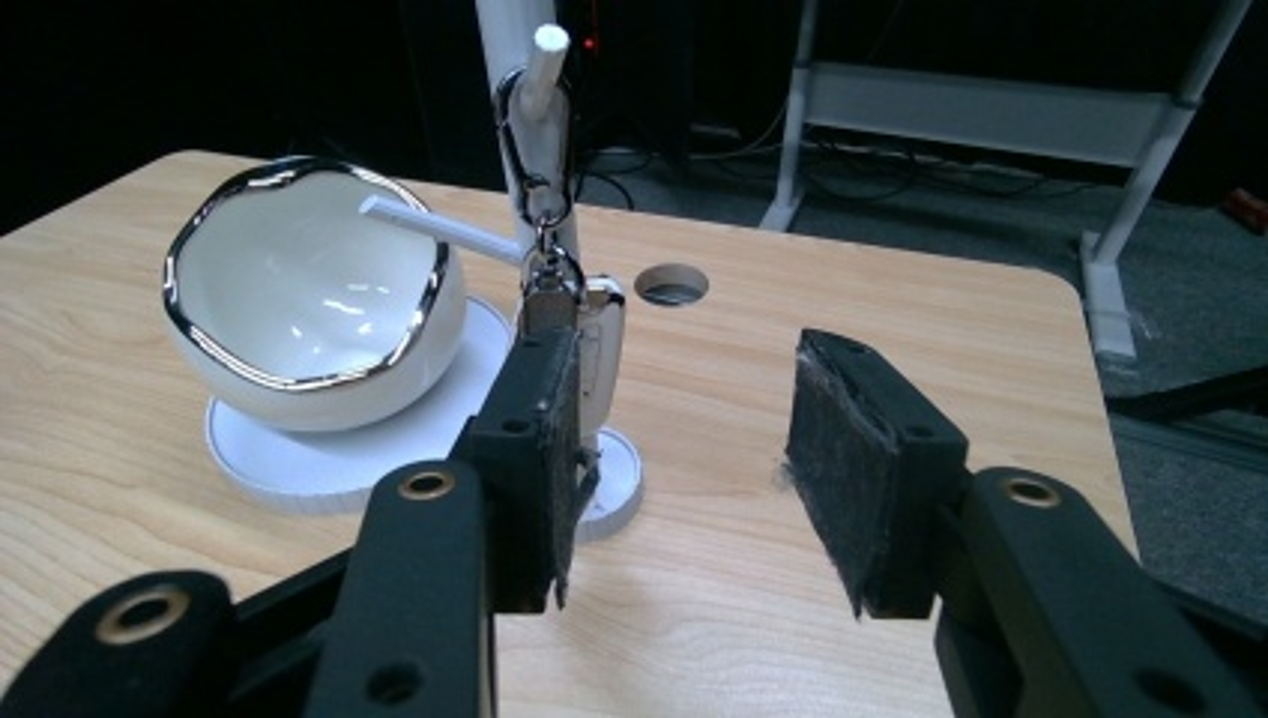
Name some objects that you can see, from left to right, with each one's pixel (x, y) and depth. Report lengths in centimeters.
- white round plate: [285, 471], 31.6 cm
- white bowl: [297, 309], 34.7 cm
- white metal frame: [1140, 133], 135.4 cm

